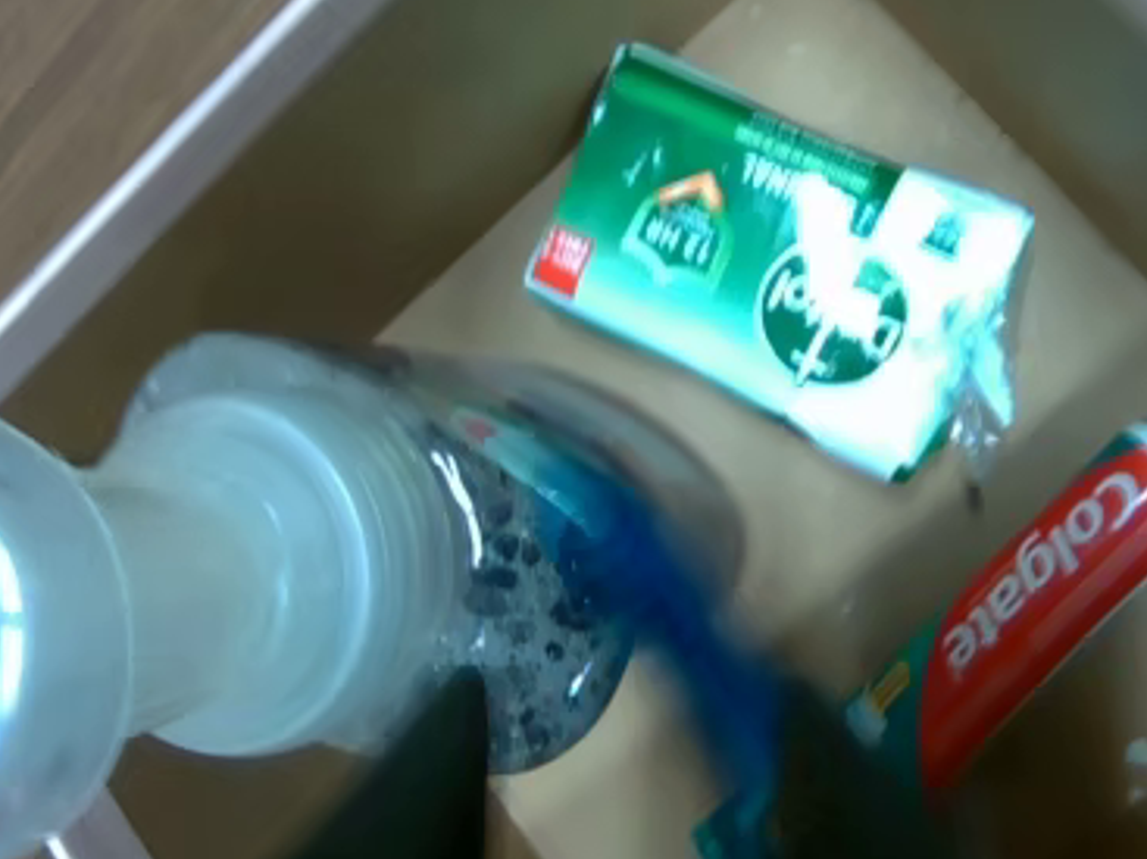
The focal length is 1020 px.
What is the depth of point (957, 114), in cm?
21.3
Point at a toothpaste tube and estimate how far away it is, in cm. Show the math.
Location: (1145, 501)
Opposite edges: (1030, 526), (1114, 610)
Apparent span = sqrt((1114 - 1030)^2 + (610 - 526)^2) = 119 px
Real span ≈ 2.0 cm
Distance = focal length * real span / apparent span = 1020 * 2.0 / 119 = 17.1 cm
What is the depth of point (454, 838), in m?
0.073
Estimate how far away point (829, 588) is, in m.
0.216
